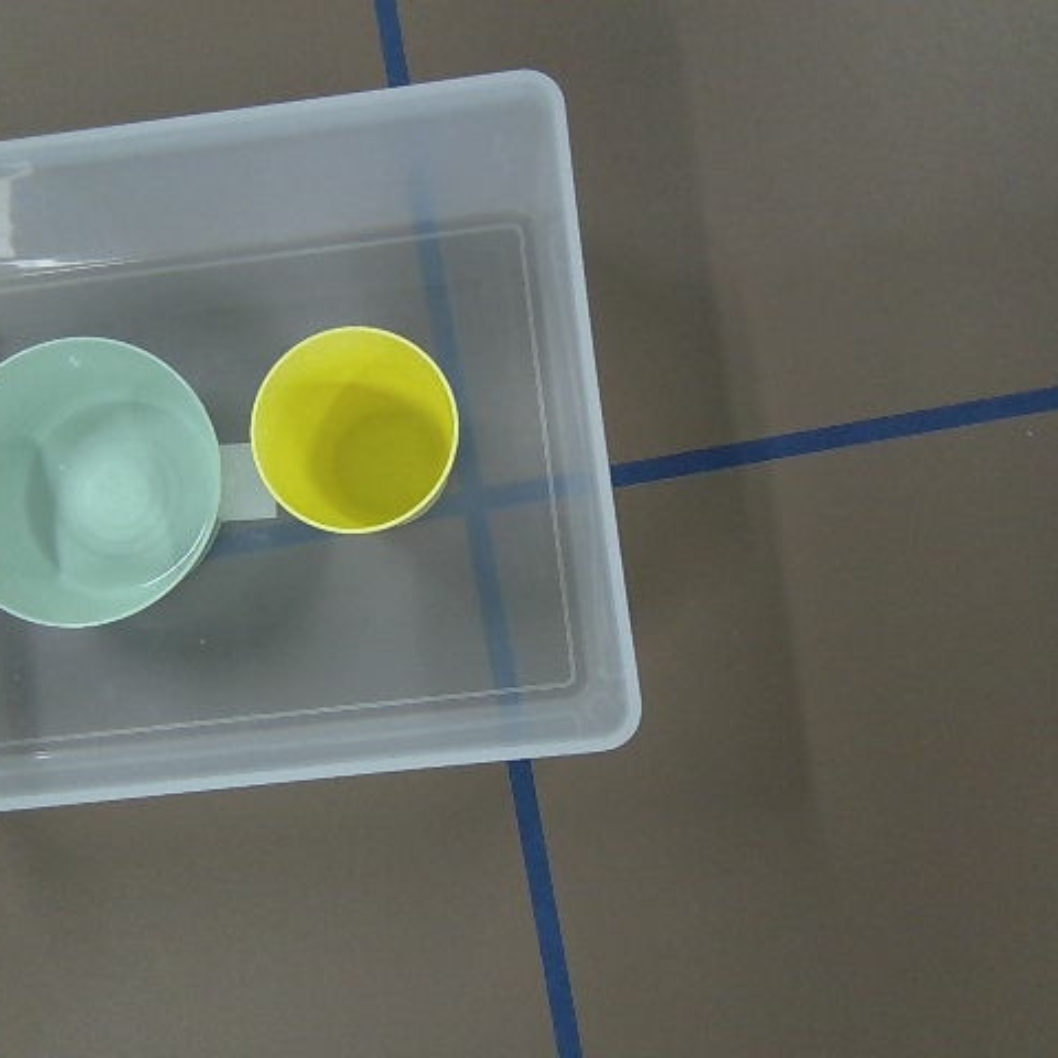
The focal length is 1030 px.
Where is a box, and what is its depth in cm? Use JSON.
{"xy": [589, 441], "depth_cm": 36.4}
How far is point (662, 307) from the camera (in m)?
0.456
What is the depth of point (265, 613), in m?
0.454
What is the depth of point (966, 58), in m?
0.458
